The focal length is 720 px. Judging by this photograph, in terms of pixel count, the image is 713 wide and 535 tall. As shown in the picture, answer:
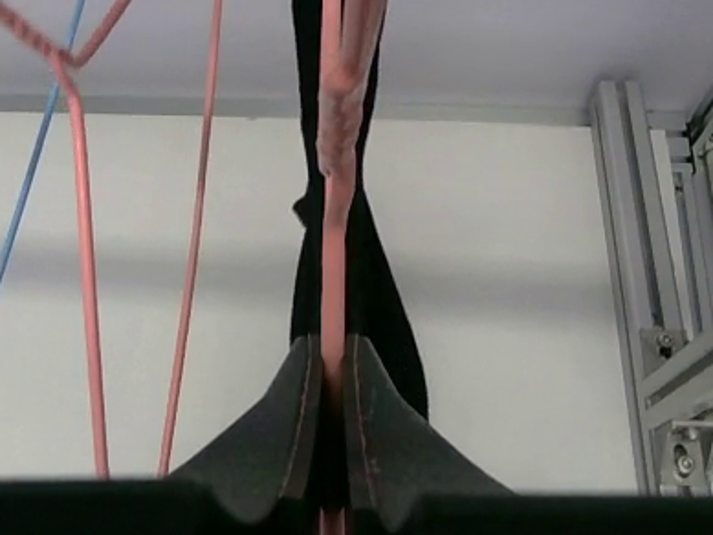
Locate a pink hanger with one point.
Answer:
[334, 134]

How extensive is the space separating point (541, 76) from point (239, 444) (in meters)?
0.655

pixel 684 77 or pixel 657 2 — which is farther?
pixel 684 77

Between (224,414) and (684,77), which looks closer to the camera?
(224,414)

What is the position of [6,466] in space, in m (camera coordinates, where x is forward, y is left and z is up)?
(0.577, 0.288, -0.164)

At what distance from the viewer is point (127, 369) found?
60.9 cm

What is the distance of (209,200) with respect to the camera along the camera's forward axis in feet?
2.225

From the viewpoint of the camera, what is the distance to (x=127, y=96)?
0.738 m

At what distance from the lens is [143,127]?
0.718m

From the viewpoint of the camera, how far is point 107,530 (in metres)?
0.032

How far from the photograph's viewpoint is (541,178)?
675mm

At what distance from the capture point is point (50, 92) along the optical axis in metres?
0.726

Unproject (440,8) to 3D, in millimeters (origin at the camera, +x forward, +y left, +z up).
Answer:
(614, -72, 222)

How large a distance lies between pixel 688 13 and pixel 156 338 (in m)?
0.531

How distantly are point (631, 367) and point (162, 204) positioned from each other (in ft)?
1.447

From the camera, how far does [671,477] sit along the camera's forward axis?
1.697ft

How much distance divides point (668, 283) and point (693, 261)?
86 millimetres

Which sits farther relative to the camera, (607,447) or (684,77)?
(684,77)
